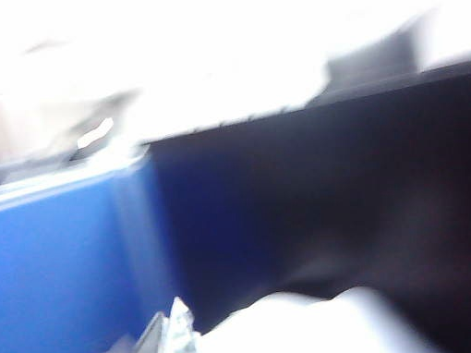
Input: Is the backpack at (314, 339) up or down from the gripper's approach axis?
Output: down
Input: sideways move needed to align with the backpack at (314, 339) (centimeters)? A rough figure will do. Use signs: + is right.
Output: 11
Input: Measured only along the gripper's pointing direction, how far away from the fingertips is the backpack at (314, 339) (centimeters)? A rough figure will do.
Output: 19
